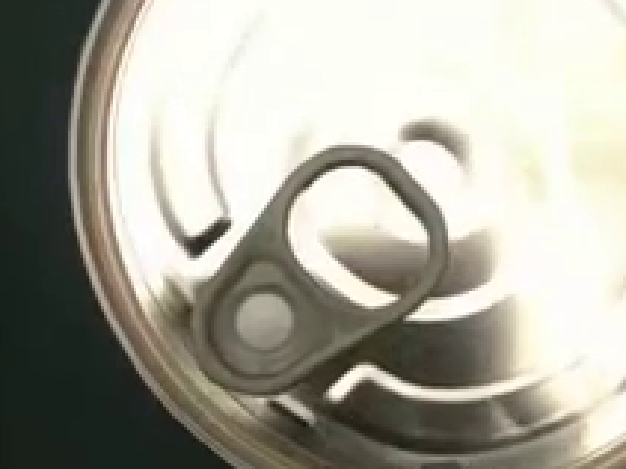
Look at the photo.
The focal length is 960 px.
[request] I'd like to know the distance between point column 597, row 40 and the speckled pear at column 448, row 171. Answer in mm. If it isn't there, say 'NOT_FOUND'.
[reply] NOT_FOUND
